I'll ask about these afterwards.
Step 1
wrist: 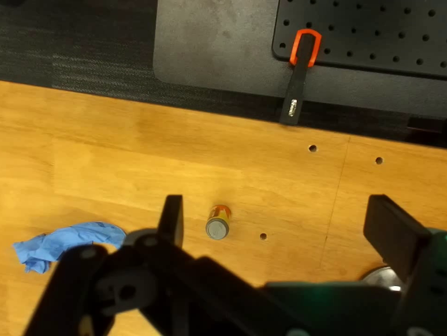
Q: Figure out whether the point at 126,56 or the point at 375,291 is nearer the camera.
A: The point at 375,291
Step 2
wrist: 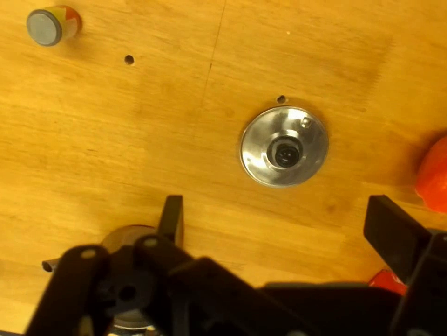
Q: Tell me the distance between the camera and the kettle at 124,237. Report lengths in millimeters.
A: 405 mm
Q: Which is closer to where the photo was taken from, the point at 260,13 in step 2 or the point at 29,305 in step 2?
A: The point at 260,13 in step 2
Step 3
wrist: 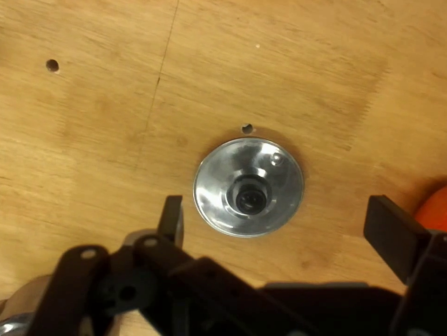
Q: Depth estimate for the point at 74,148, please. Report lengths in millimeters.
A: 290 mm
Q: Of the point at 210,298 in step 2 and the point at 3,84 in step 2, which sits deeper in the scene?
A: The point at 3,84 in step 2
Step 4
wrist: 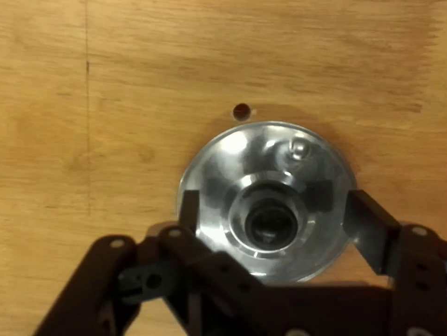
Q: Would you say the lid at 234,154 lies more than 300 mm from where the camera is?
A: No
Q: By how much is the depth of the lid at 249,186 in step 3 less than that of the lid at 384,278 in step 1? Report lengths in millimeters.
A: 156 mm
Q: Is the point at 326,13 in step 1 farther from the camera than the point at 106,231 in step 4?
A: Yes
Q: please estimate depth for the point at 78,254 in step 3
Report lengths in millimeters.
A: 103 mm
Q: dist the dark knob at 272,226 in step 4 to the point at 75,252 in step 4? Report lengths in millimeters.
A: 118 mm
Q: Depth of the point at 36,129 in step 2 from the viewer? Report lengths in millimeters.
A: 373 mm
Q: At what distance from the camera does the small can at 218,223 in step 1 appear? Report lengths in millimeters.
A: 409 mm
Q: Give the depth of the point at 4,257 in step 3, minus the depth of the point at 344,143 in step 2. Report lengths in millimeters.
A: -53 mm
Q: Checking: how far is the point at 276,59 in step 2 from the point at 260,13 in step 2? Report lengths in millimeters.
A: 45 mm
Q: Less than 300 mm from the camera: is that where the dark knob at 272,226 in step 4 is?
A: Yes
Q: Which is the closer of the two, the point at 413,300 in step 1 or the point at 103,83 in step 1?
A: The point at 413,300 in step 1
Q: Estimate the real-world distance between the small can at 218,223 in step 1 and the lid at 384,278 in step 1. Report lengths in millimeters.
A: 232 mm
